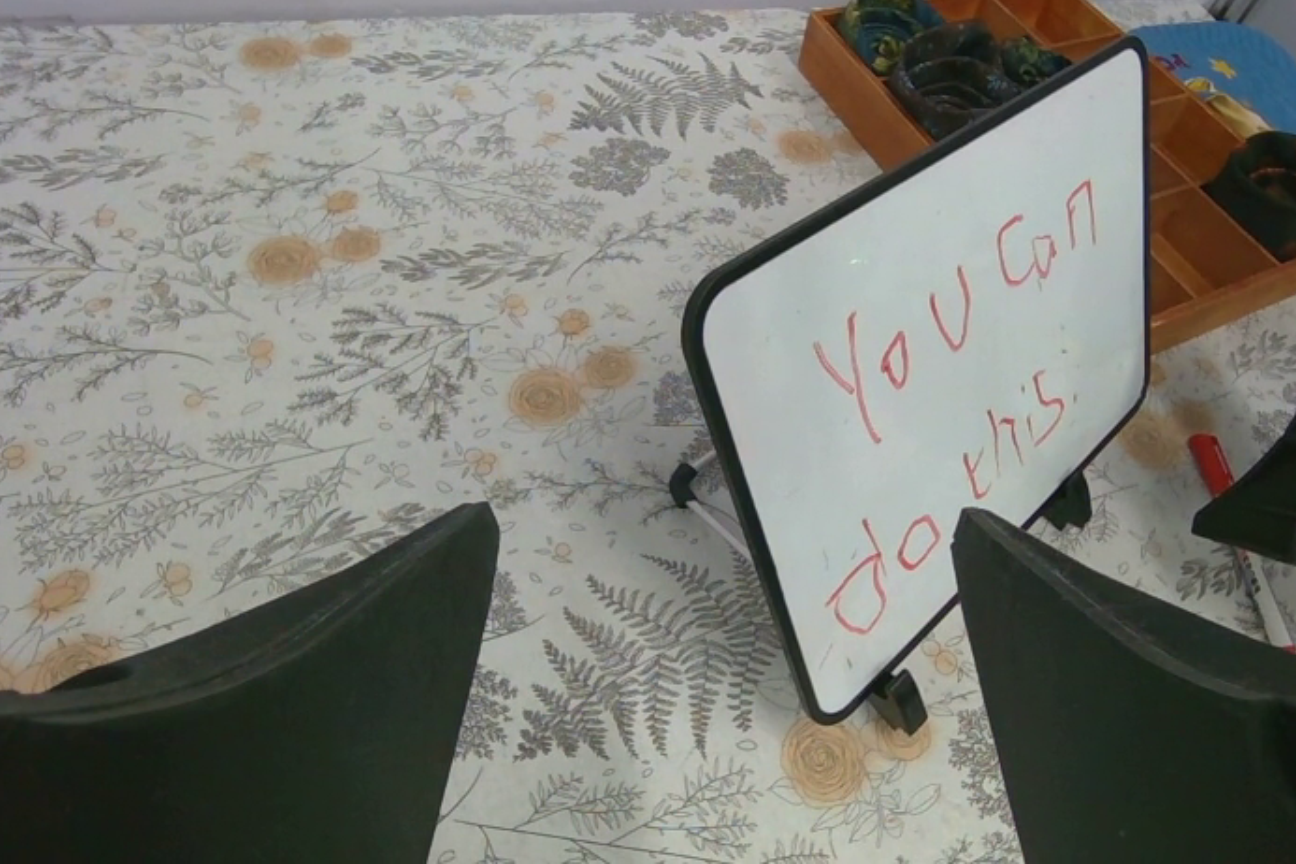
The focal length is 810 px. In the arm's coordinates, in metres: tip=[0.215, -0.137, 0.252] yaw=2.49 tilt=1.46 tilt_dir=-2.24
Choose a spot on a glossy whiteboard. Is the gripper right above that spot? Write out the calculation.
Glossy whiteboard: at (915, 341)
Spot straight below the gripper: (662, 774)
Gap right in the image ≈ 0.085 m
Gap up in the image ≈ 0.135 m
Image right, in the arm's axes = (cos(yaw), sin(yaw)) = (cos(2.49), sin(2.49)) = (-0.795, 0.606)
Image up, in the arm's axes = (-sin(yaw), cos(yaw)) = (-0.606, -0.795)
Move = gap right · image right + gap up · image up = 0.085 · (-0.795, 0.606) + 0.135 · (-0.606, -0.795) = (-0.149, -0.056) m
New position = tip + move = (0.215, -0.137) + (-0.149, -0.056) = (0.066, -0.193) m
Distance to move = √((-0.149)² + (-0.056)²) = 0.159 m
Lined up (within 0.02 m)? 0.159 ≥ 0.02, so no
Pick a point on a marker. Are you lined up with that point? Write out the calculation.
Marker: at (1201, 444)
Spot straight below the gripper: (662, 774)
Gap right in the image ≈ 0.319 m
Gap up in the image ≈ 0.194 m
Image right, in the arm's axes = (cos(yaw), sin(yaw)) = (cos(2.49), sin(2.49)) = (-0.795, 0.606)
Image up, in the arm's axes = (-sin(yaw), cos(yaw)) = (-0.606, -0.795)
Move = gap right · image right + gap up · image up = 0.319 · (-0.795, 0.606) + 0.194 · (-0.606, -0.795) = (-0.371, 0.039) m
New position = tip + move = (0.215, -0.137) + (-0.371, 0.039) = (-0.156, -0.098) m
Distance to move = √((-0.371)² + 0.039²) = 0.373 m
Lined up (within 0.02 m)? 0.373 ≥ 0.02, so no
